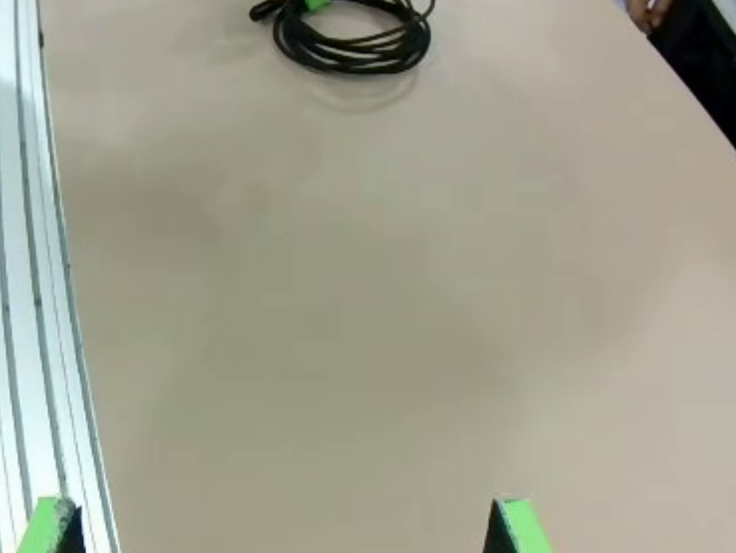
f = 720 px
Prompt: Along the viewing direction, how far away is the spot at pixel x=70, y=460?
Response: About 0.51m.

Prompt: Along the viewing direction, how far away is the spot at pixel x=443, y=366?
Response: About 0.45m.

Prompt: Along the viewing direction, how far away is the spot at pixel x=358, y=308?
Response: About 0.46m.

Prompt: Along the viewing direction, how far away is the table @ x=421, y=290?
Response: About 0.48m.

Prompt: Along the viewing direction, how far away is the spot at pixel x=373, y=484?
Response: About 0.40m.

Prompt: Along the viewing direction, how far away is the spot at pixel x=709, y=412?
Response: About 0.47m.

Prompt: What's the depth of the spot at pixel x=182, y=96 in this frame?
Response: About 0.55m.

